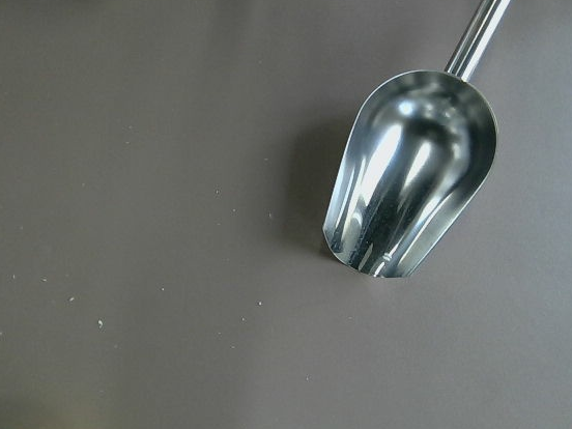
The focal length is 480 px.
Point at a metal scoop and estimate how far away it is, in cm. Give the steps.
Position in the image: (421, 147)
Edges: (373, 92), (496, 135)
Size in pixels = √((496 - 373)² + (135 - 92)²) = 130 px
Real size ≈ 8.6 cm
Depth = focal length · real size / size in pixels = 480 · 8.6 / 130 = 31.8 cm
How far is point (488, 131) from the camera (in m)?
0.319
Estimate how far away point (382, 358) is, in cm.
33.6
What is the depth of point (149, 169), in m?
0.355
